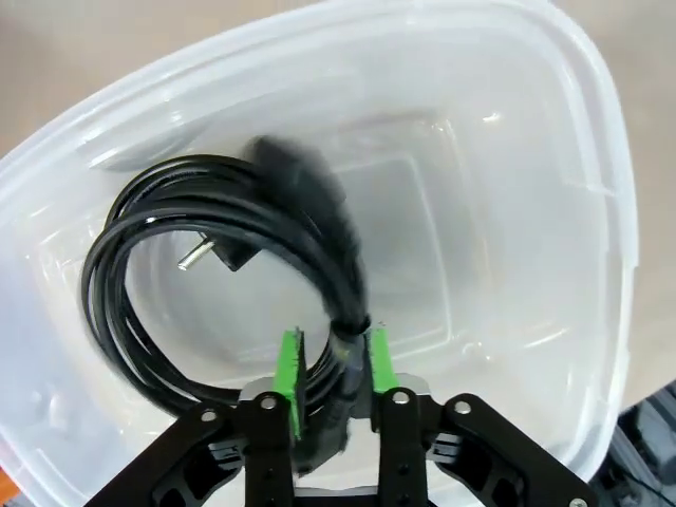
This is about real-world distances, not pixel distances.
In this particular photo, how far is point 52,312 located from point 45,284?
2.1cm

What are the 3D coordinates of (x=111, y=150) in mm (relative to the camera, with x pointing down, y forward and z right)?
(-63, 188, -130)

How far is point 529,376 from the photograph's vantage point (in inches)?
9.80

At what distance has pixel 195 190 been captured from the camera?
15.1cm

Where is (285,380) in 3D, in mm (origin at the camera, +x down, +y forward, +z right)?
(38, 117, -16)

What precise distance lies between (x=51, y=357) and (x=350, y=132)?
9.78 inches

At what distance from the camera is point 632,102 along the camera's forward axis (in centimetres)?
18.4

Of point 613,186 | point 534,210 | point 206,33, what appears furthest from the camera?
point 534,210

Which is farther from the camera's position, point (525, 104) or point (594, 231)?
point (525, 104)

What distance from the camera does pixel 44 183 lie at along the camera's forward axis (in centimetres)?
19.3

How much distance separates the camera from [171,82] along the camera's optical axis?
8.8 centimetres

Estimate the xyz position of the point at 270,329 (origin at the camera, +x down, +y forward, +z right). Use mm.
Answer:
(42, 230, -41)

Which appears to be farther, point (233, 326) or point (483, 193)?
point (233, 326)

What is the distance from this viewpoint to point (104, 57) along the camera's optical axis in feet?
0.593

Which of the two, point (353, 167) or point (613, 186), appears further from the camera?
point (353, 167)

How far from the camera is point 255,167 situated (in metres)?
0.170

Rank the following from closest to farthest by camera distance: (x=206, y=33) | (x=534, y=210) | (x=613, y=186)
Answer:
(x=613, y=186) → (x=206, y=33) → (x=534, y=210)

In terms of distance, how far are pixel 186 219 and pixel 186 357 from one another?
0.127 metres

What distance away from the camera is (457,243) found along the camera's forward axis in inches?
8.40

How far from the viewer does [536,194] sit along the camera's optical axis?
207 mm

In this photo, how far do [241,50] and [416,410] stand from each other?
0.107m

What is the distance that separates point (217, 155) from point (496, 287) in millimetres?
178

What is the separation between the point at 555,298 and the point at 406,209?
0.123 metres
